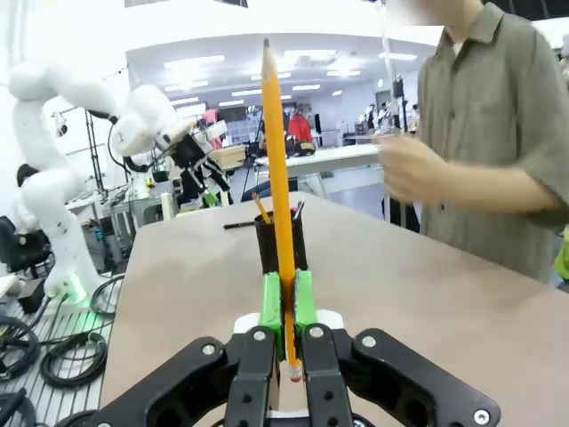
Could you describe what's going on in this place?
A gripper is holding a pencil upright over a table, with a dark pen cup standing behind it. A person stands on the right, and a white robot arm is on the left. Behind them is a bright, busy room with ceiling lights and equipment.
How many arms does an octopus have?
Eight
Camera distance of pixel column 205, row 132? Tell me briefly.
Pixel column 205, row 132 sits 2.2 feet from the camera.
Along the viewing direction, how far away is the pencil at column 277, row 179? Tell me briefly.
The pencil at column 277, row 179 appears at a camera distance of 0.4 feet.
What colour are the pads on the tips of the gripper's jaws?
The pads are bright green.
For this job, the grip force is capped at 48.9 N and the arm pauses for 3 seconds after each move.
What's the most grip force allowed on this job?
48.9 N
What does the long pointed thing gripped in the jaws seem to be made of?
Wood, with a painted surface
